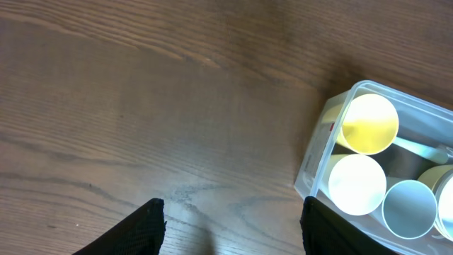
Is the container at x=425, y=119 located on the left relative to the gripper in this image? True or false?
false
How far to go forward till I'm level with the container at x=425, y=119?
It's 0.226 metres.
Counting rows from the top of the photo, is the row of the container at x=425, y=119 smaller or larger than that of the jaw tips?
The row number is smaller for the container at x=425, y=119.
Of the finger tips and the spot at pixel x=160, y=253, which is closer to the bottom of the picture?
The spot at pixel x=160, y=253 is closer to the bottom edge than the finger tips.
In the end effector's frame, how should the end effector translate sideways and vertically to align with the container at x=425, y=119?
Go 0.282 metres to the right and 0.059 metres down.
